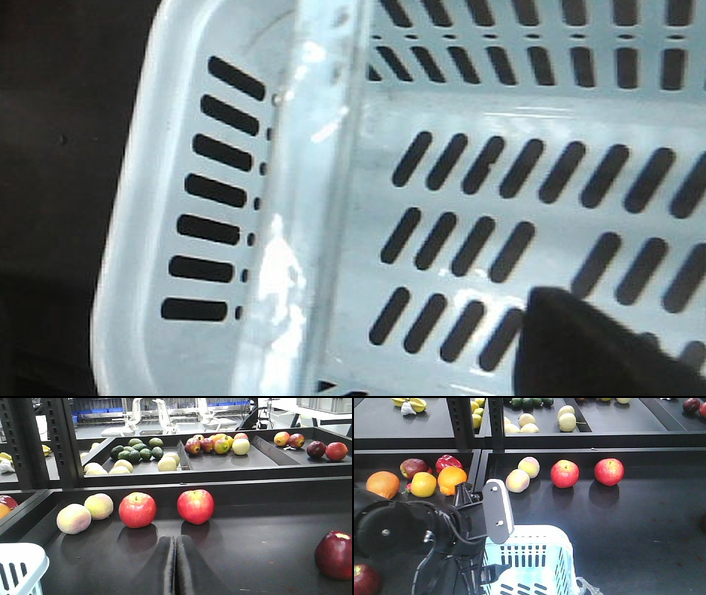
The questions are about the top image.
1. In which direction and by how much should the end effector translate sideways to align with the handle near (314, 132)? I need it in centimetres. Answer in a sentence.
The left-right offset of the handle near (314, 132) with respect to the end effector is 0.8 centimetres right.
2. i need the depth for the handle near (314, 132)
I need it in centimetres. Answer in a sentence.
In camera coordinates, the handle near (314, 132) has a depth of 12.4 centimetres.
